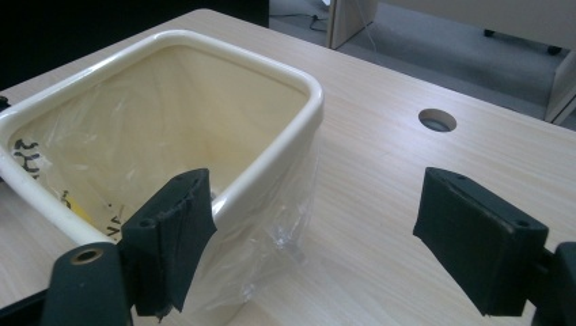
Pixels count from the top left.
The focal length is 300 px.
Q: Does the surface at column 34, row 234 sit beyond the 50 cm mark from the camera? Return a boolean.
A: False
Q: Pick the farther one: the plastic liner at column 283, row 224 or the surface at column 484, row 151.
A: The surface at column 484, row 151 is further.
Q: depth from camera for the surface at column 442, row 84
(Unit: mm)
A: It's roughly 1472 mm from the lens.
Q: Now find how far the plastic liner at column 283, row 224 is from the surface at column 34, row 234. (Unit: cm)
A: ~26.2 cm
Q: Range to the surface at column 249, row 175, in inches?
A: The depth is 5.7 in.
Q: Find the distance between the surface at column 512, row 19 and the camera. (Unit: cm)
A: Its depth is about 118.4 cm.
